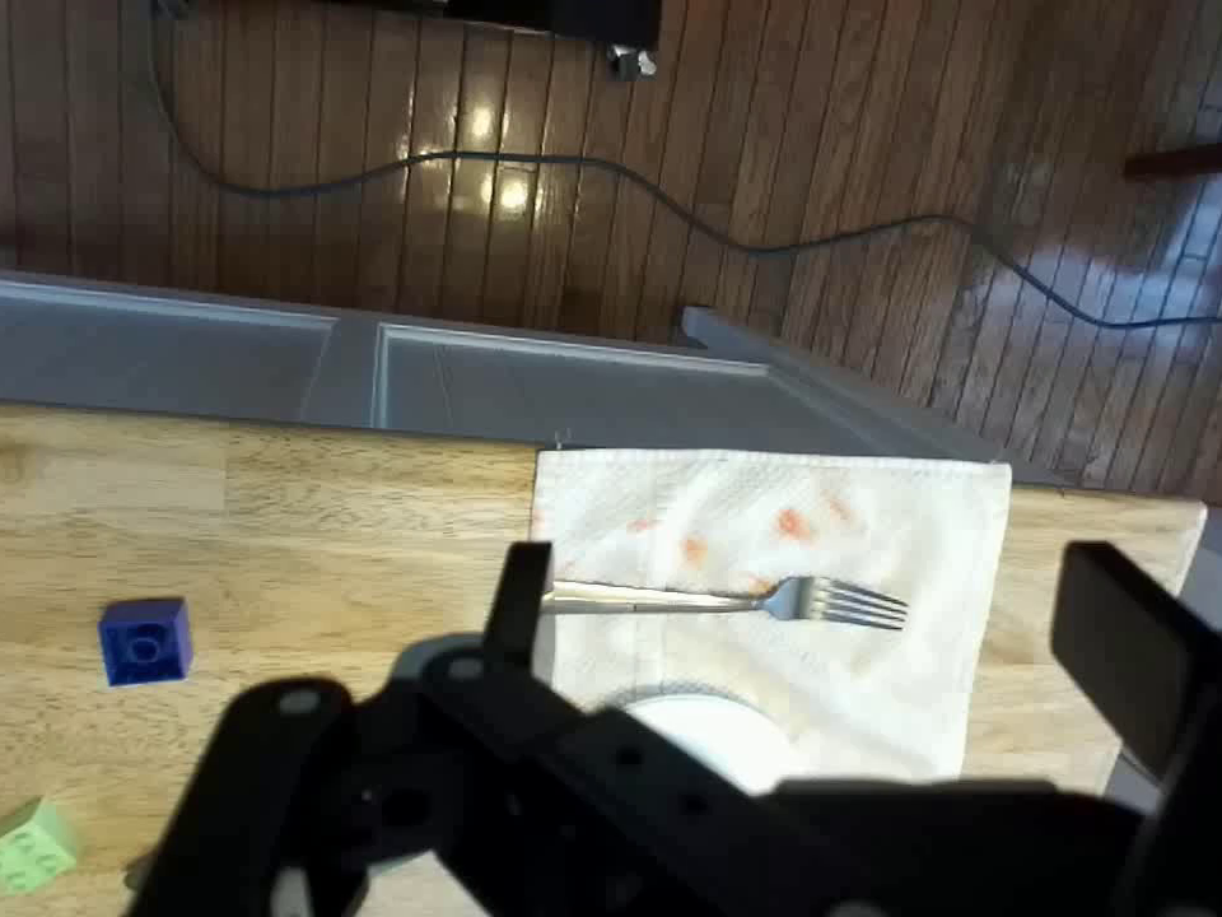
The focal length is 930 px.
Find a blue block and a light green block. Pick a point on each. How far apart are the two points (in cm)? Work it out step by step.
Blue block: pixel (143, 625), depth ≈ 41.8 cm
Light green block: pixel (29, 845), depth ≈ 43.9 cm
Offset in the image plane ≈ 12.4 cm
Depth offset = 43.9 - 41.8 = 2.1 cm
Straight-line distance = sqrt(offset in the image plane^2 + depth offset^2) = sqrt(12.4^2 + 2.1^2) = 12.6 cm
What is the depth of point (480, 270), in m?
1.33
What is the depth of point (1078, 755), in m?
0.59
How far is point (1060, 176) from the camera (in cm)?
148.5
